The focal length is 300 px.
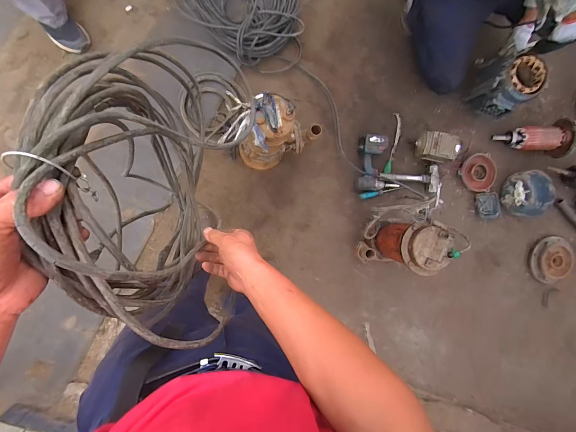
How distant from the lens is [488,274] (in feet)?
4.783

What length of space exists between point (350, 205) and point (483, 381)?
3.446ft

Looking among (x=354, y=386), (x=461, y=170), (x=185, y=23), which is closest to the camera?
(x=354, y=386)

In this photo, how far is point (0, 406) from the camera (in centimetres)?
109.6

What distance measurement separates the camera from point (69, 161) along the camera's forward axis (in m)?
0.270

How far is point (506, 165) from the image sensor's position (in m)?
1.422

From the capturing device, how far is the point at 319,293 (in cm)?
132.9

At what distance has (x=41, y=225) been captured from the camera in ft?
0.852

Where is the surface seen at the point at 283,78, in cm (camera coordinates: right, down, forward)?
(-2.1, -58.7, 127.5)

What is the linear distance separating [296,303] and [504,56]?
1.508m

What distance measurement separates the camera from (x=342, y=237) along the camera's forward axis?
1.368 meters

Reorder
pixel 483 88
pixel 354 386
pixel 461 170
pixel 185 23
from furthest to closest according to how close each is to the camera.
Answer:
pixel 461 170
pixel 483 88
pixel 185 23
pixel 354 386

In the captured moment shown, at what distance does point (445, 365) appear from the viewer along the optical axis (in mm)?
1387

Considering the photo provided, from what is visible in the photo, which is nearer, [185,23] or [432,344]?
[185,23]

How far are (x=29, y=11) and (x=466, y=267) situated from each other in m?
1.988

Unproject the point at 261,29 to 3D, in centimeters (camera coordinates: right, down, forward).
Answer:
(-10.1, -72.1, 115.2)

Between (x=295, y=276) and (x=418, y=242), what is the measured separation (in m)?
0.528

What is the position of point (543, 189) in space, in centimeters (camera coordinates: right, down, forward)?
(123.1, -12.6, 143.2)

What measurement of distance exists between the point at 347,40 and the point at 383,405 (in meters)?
1.457

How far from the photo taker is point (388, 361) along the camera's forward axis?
1403 millimetres

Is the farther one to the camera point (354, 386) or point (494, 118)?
point (494, 118)

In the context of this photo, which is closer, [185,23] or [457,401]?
[185,23]

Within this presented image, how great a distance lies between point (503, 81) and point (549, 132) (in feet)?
1.275
